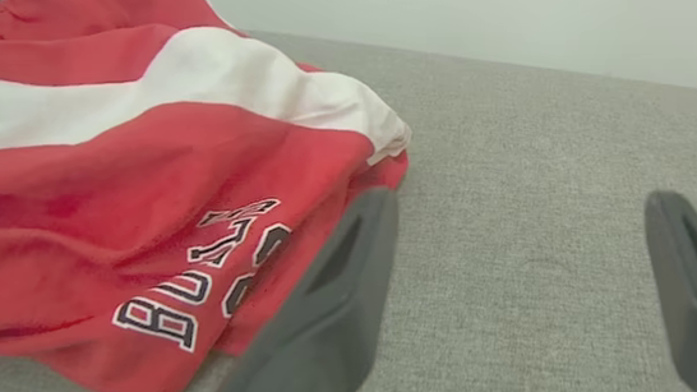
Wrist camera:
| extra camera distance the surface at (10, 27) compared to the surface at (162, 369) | 0.10 m |
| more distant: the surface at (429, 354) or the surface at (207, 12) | The surface at (207, 12) |
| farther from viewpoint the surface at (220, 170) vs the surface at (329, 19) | The surface at (329, 19) |
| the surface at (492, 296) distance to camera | 0.24 m |
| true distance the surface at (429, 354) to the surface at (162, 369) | 0.09 m |
